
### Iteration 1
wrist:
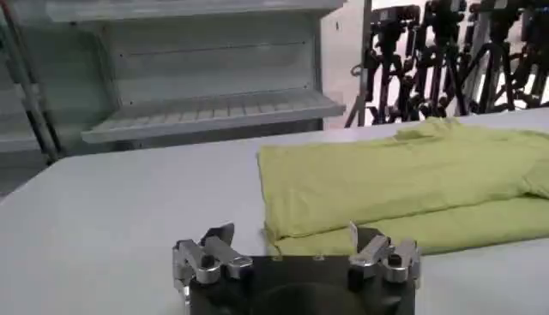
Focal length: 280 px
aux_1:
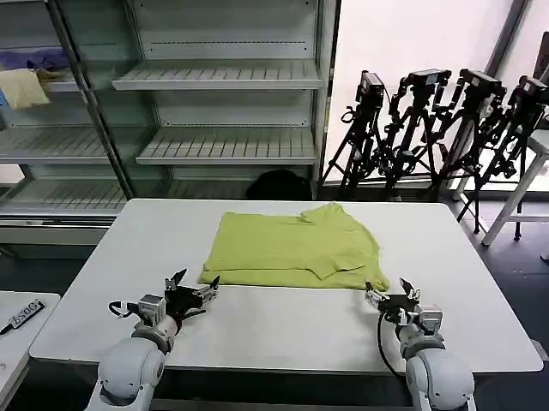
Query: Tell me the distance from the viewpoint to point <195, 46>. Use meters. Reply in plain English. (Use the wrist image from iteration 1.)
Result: The camera depth at point <195, 46> is 1.183 m.

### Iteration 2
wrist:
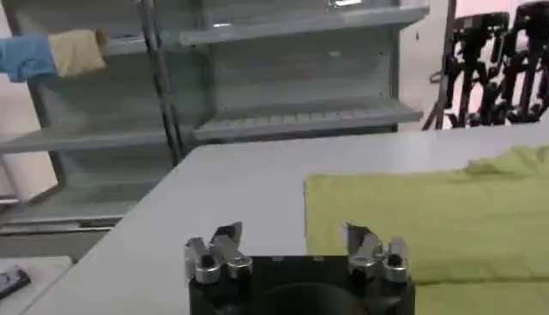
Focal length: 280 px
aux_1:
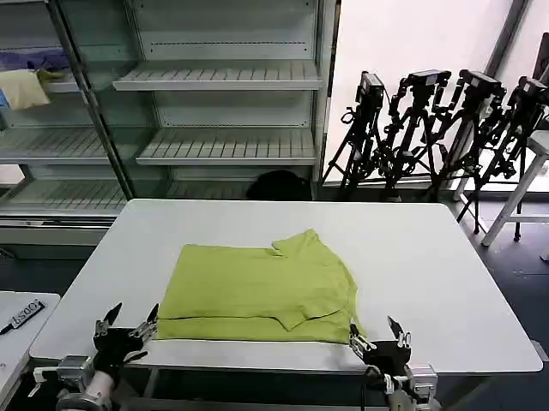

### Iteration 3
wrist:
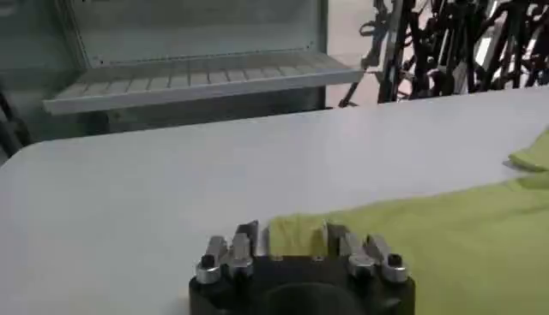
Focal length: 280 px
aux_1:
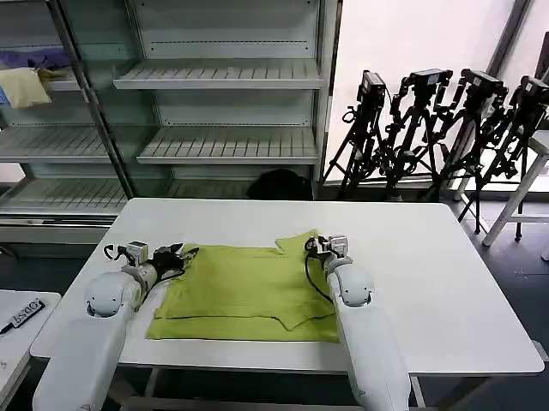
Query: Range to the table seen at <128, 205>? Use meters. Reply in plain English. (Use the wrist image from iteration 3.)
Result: Relative to the camera, the table seen at <128, 205> sits at a depth of 0.264 m.
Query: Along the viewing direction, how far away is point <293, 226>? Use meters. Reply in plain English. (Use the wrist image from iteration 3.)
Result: In camera coordinates, point <293, 226> has a depth of 0.233 m.
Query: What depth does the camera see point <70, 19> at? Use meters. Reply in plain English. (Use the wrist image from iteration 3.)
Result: Point <70, 19> lies at roughly 0.912 m from the camera.
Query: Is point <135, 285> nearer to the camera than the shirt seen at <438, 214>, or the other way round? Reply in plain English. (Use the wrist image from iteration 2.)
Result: Comparing the shirt seen at <438, 214> with point <135, 285>, the nearer to the camera is point <135, 285>.
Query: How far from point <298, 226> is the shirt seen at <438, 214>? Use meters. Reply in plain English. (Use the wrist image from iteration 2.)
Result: A straight line from the shirt seen at <438, 214> to point <298, 226> would be 0.178 m long.
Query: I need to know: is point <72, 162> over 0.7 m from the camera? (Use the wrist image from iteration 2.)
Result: Yes.
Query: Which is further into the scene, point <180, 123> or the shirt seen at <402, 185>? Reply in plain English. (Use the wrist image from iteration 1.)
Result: Comparing point <180, 123> with the shirt seen at <402, 185>, the object at greater depth is point <180, 123>.
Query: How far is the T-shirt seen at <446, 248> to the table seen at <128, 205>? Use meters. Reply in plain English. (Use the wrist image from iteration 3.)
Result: Measured point to point, the T-shirt seen at <446, 248> and the table seen at <128, 205> are 0.273 m apart.
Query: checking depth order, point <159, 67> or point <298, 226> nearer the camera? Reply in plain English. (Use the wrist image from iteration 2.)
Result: Of point <159, 67> and point <298, 226>, nearest the camera position is point <298, 226>.
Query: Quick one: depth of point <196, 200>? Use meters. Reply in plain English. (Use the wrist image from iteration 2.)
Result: Point <196, 200> is at a depth of 0.468 m.
